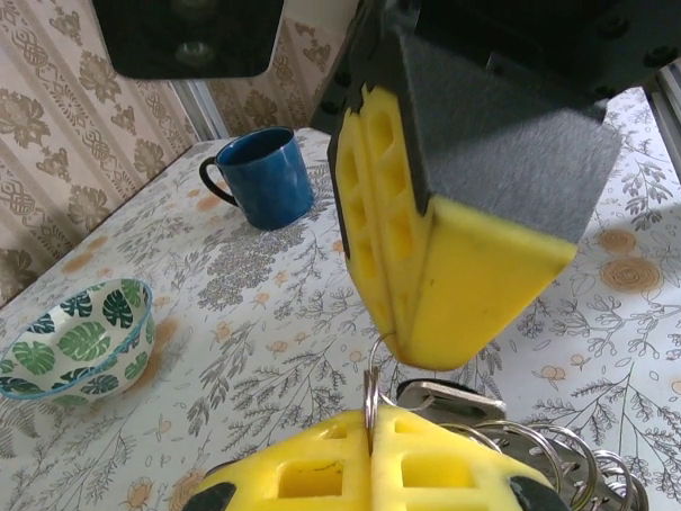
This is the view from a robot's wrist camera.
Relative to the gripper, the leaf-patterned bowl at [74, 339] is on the left.
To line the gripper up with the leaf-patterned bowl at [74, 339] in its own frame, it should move 0.258 m left and 0.150 m down.
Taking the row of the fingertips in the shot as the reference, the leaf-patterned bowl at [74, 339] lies above it.
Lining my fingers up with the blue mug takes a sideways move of 0.107 m left.
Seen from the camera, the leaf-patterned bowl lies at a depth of 0.383 m.
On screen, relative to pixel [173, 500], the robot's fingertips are higher.
